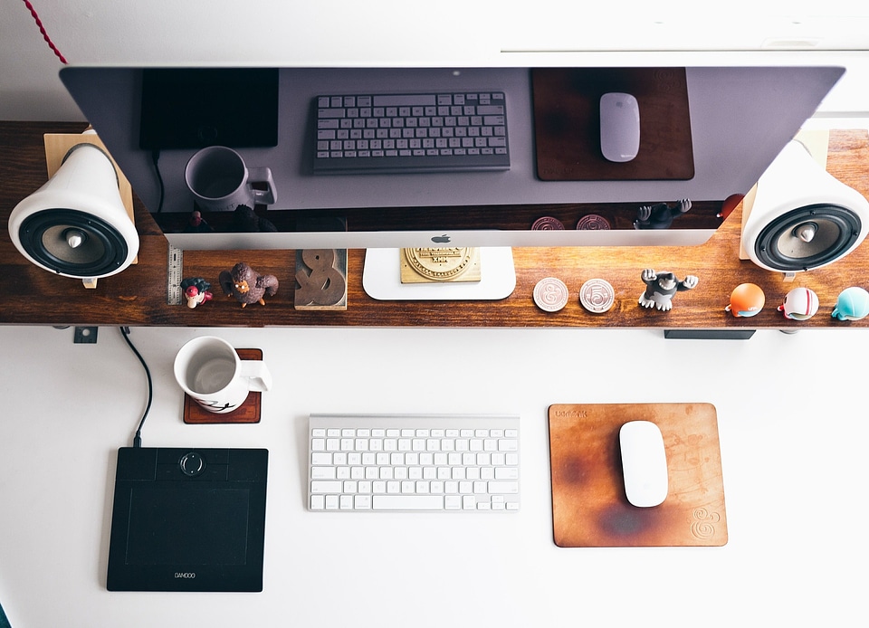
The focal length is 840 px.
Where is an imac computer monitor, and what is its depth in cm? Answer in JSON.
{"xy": [452, 206], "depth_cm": 89.1}
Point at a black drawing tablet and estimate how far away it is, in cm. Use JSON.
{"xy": [187, 519], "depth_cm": 108.8}
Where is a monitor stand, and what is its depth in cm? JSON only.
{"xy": [445, 291], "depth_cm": 105.9}
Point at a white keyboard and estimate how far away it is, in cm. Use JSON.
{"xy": [413, 463], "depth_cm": 111.4}
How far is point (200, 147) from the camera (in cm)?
85.7
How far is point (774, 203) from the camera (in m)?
0.956
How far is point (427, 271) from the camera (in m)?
1.054
